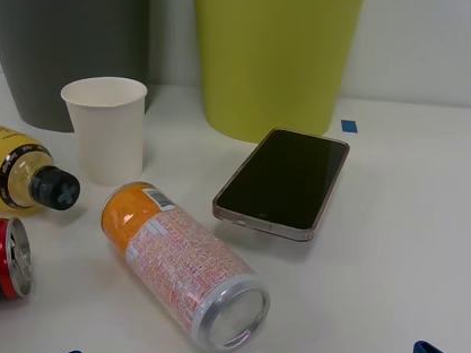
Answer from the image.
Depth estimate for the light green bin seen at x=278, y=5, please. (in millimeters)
Roughly 407 mm from the viewpoint.
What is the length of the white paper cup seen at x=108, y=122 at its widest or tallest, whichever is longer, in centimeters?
10.0 cm or so.
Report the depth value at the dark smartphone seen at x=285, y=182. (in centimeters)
It's about 36.0 cm away.
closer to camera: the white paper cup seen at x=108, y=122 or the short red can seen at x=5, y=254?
The short red can, it seems.
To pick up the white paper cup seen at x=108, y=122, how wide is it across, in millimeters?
Around 58 mm, I'd say.
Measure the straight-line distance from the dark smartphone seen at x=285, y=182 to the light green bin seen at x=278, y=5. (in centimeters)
About 17.6 cm, straight-line.
